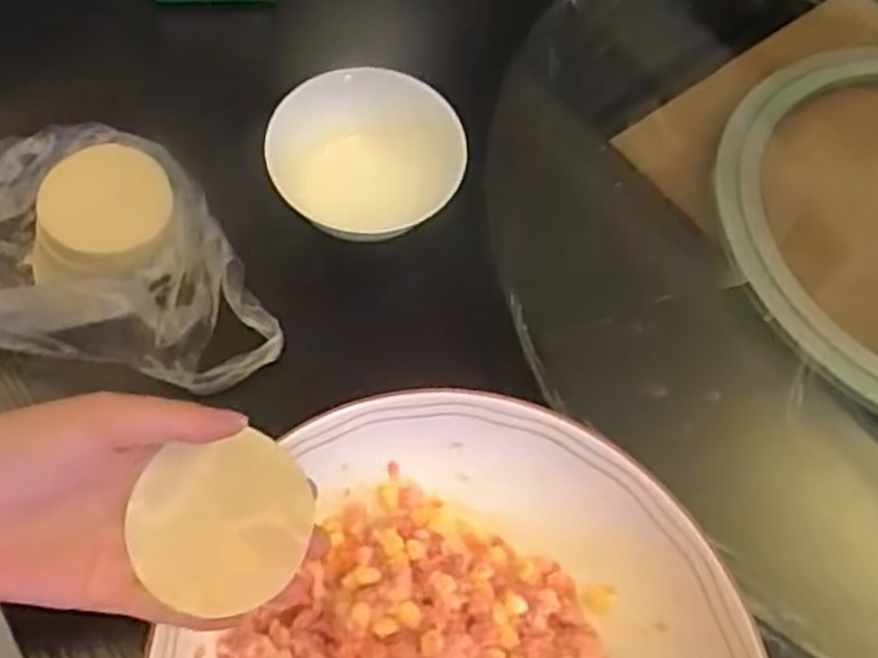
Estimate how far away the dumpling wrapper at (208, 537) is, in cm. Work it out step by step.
Edge pixels: (226, 437), (226, 621)
Real size: about 7.5 cm
Apparent size = 621 - 437 = 184 px
Focal length: about 850 px
Distance = focal length * real size / apparent size = 850 * 7.5 / 184 = 34.6 cm
